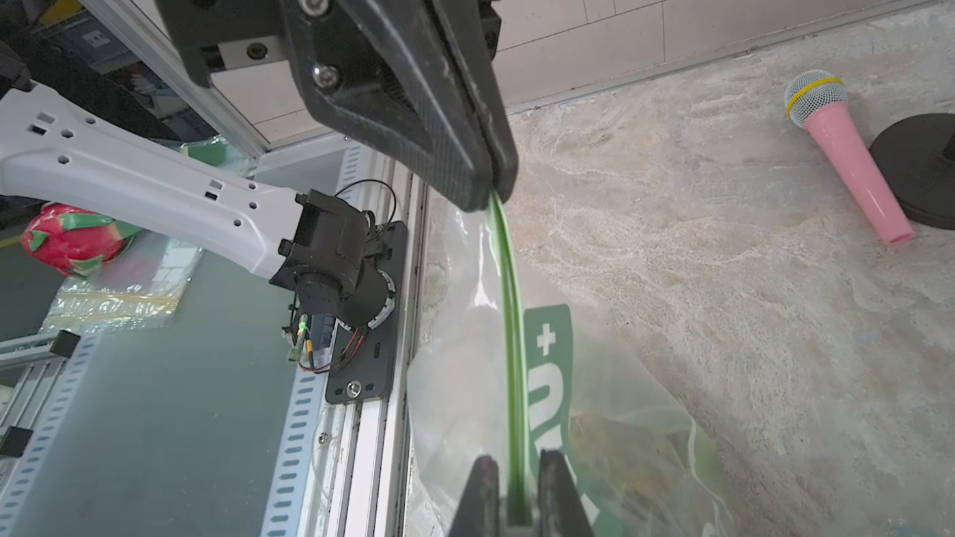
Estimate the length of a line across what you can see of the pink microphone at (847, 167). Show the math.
Real size ≈ 16.7 cm
Opposite edges: (803, 74), (883, 241)
Apparent size = √((883 − 803)² + (241 − 74)²) = 185 px
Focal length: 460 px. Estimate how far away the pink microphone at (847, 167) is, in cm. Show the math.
Depth = focal length × real size ÷ apparent size = 460 × 16.7 ÷ 185 = 41.5 cm
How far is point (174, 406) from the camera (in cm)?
54.5
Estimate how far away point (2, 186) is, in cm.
30.7
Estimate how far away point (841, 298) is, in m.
0.390
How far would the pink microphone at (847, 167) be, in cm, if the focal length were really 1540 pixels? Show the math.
Depth = focal length × real size ÷ apparent size = 1540 × 16.7 ÷ 185 = 139.0 cm
